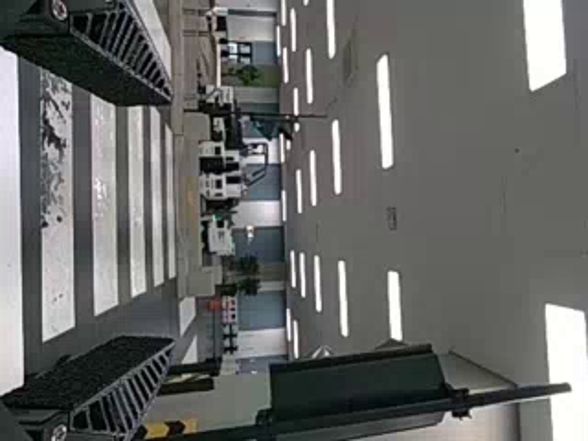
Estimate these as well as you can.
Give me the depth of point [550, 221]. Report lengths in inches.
~79.5in
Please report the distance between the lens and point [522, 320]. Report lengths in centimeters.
~227.3cm
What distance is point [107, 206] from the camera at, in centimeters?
~332.3cm
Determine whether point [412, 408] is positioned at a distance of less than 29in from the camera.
No
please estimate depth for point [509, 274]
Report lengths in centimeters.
~237.5cm
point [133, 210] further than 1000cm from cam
No
